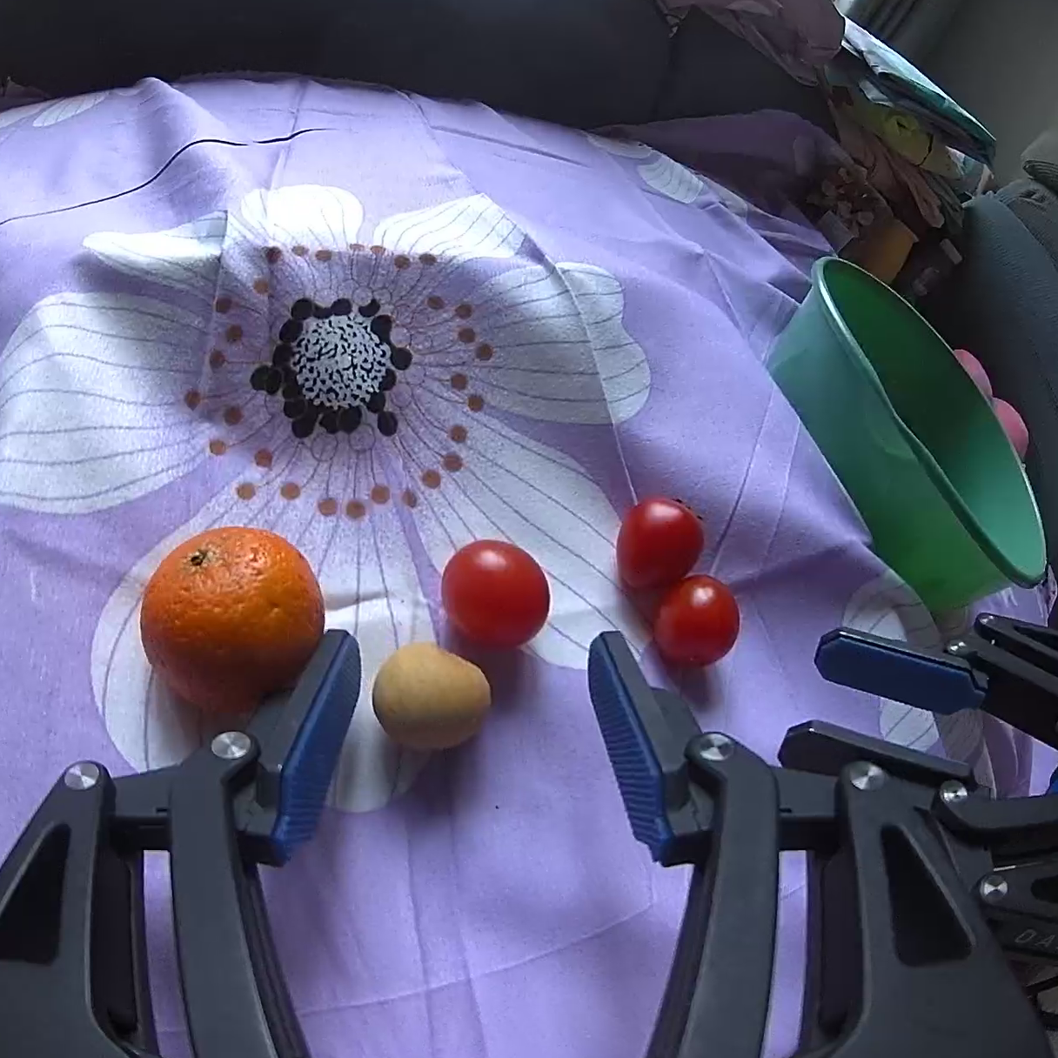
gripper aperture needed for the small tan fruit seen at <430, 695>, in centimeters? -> 2.6 cm.
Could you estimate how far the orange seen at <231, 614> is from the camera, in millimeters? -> 92 mm.
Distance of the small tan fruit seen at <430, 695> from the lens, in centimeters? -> 10.8 cm.
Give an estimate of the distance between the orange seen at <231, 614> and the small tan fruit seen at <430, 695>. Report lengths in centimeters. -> 4.5 cm.
